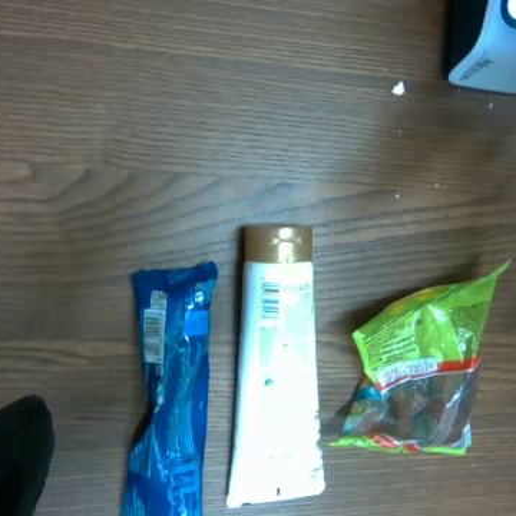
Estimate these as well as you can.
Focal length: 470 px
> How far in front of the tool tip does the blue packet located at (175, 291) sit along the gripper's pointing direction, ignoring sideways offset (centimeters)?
Approx. 20.8 centimeters.
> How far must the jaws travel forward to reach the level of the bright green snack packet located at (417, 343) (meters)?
Approx. 0.221 meters.
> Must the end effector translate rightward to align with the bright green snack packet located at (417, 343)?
Yes.
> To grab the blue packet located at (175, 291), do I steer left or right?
Left.
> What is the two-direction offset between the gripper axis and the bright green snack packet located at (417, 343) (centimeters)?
Right 9.7 centimeters / down 14.2 centimeters.
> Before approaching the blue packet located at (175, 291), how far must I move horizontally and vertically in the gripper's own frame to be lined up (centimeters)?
Left 7.9 centimeters / down 8.9 centimeters.
